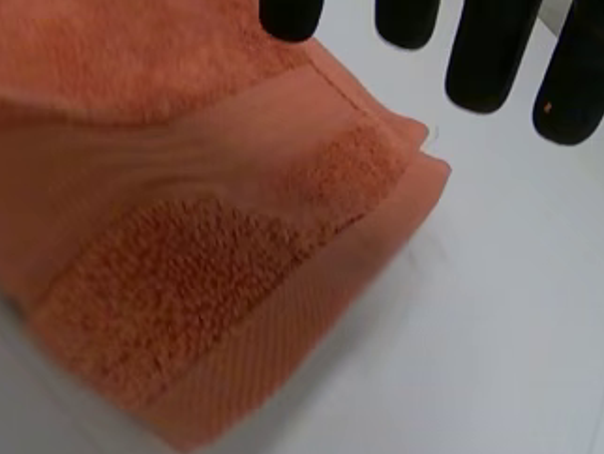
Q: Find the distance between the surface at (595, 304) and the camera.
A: Estimated at 34.2cm.
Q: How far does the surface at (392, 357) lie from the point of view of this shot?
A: Its depth is about 23.1cm.
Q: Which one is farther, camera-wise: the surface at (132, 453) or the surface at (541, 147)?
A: The surface at (541, 147) sits farther back.
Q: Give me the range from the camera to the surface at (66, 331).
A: The depth is 16.4cm.
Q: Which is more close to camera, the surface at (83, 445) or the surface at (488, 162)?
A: I'd say the surface at (83, 445).
